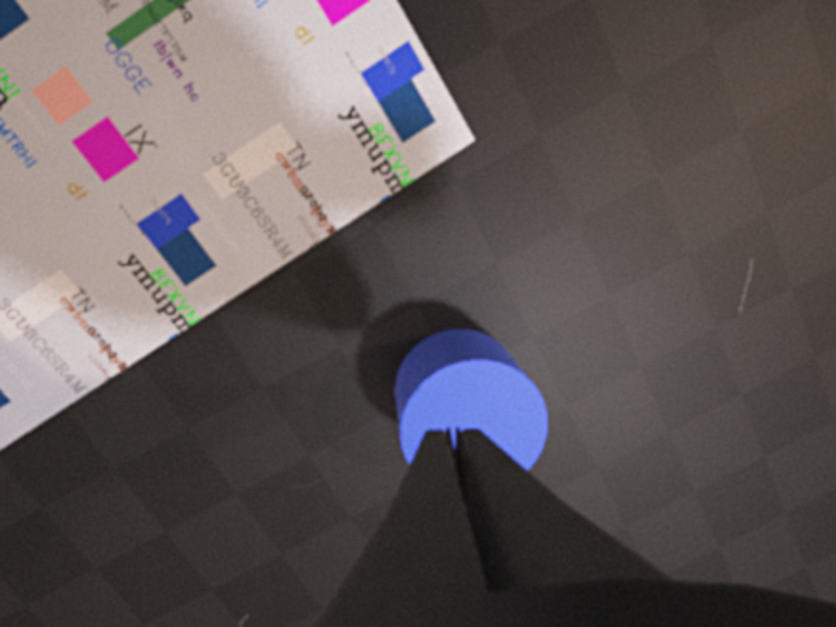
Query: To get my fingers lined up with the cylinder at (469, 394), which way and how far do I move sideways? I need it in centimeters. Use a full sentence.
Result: Taken left-right from the claw, the cylinder at (469, 394) is located 0.7 centimeters to the right.
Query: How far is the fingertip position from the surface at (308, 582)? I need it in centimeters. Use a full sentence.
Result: The surface at (308, 582) is located 10.6 centimeters from the end effector's fingertips.
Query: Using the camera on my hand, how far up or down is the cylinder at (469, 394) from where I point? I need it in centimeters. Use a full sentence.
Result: The gripper's vertical error to the cylinder at (469, 394), expressed in its own frame, is 0.4 centimeters up.
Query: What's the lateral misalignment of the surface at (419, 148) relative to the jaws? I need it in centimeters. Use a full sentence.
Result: The side offset from the fingertips to the surface at (419, 148) works out to 0.6 centimeters to the left.
